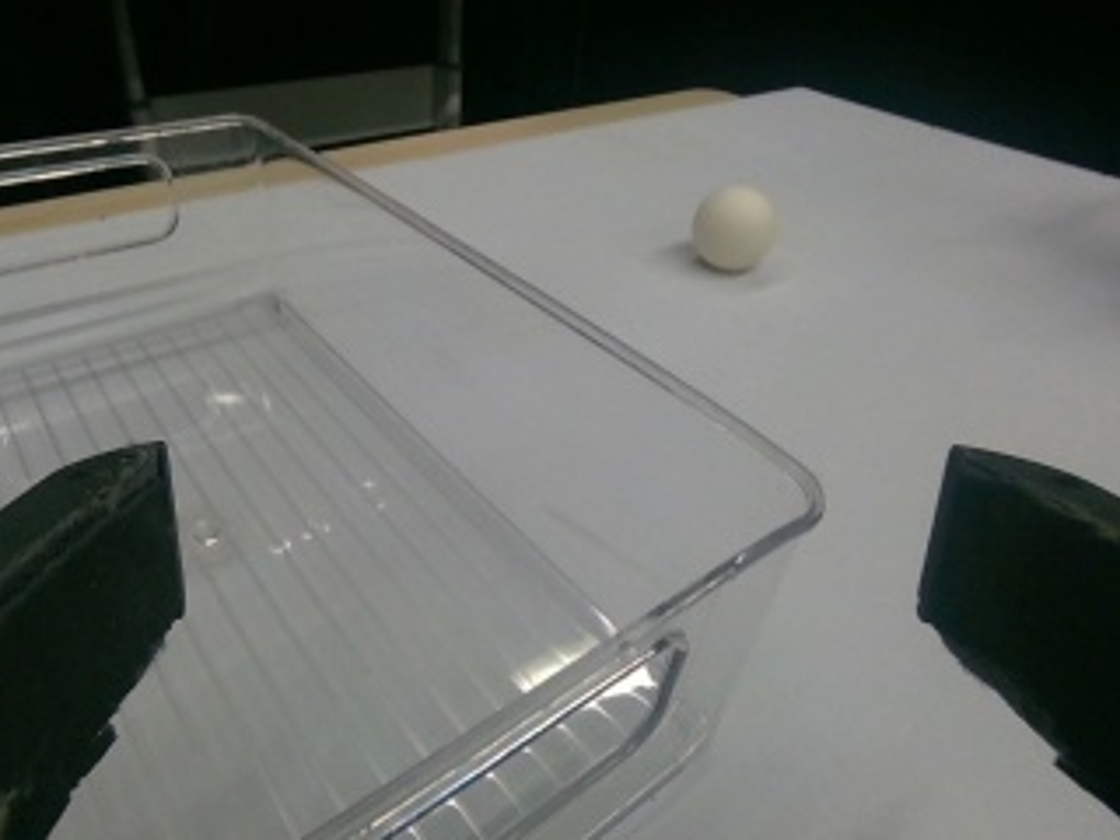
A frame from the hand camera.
If you guide a person facing the camera toward the white ball by clock directions, with 12 straight ahead, is it closer to 3 o'clock or 9 o'clock?
Answer: 9 o'clock.
To put the white ball at the image centre by turning the camera, should the camera turn right or left?
Answer: Right.
